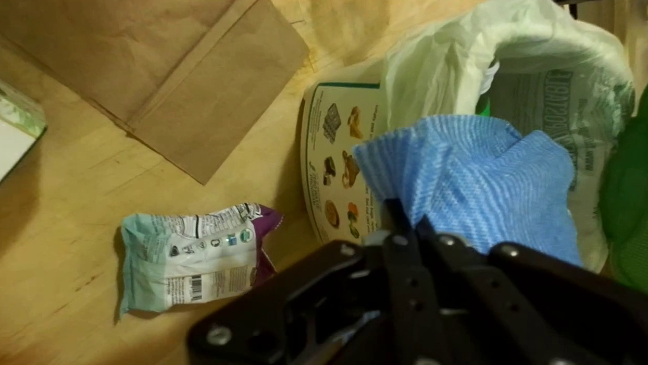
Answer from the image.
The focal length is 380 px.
<question>Please tell me the depth of the point at (362, 135) as seen from the camera.</question>
<answer>30.1 centimetres</answer>
<question>How far off is the point at (352, 111) from whoever took this picture?</question>
<answer>31.3 centimetres</answer>
<question>What distance is there between the point at (28, 104) and the point at (352, 111)?</question>
<answer>21.4 centimetres</answer>
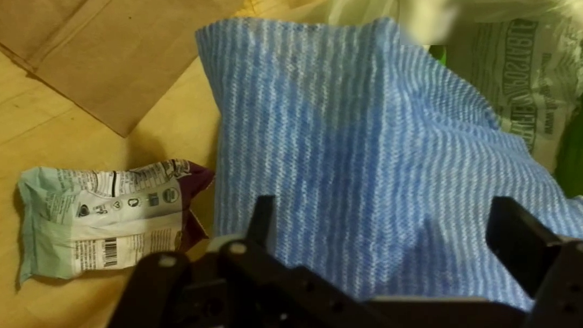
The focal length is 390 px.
<question>Please tell me the depth of the point at (358, 86) as seen from the camera.</question>
<answer>17.1 centimetres</answer>
<question>How far off is the point at (442, 56) from whoever took this picture?</question>
<answer>26.5 centimetres</answer>
<question>What distance is there between the point at (534, 278) and the point at (358, 86)?</question>
<answer>9.8 centimetres</answer>
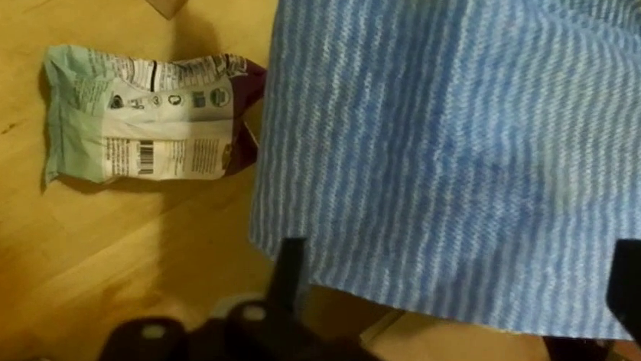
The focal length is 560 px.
<question>Please tell me the depth of the point at (558, 8) as seen from the camera.</question>
<answer>20.4 centimetres</answer>
<question>How far off is the point at (402, 72) from whoever took this picture?</question>
<answer>20.2 centimetres</answer>
<question>What distance is there between the point at (329, 17) and the point at (402, 72)?</question>
<answer>3.5 centimetres</answer>
